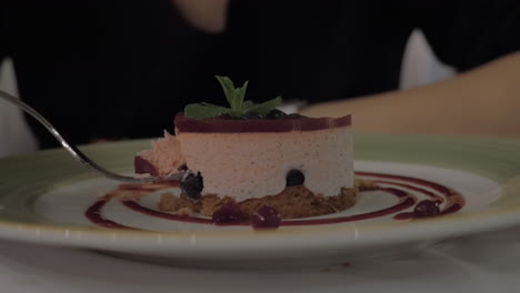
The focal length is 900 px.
the green mint leaf @ [205, 110] depth:
35 centimeters
the mint leaf sprig depth:
35 centimeters
the mousse cake depth:
34 centimeters
the crumb base depth:
34 centimeters
the blueberry @ [227, 213] depth:
33 centimeters
pixel [405, 143] depth:
45 centimeters
less depth (pixel [156, 243] vs pixel [205, 198]):
pixel [156, 243]
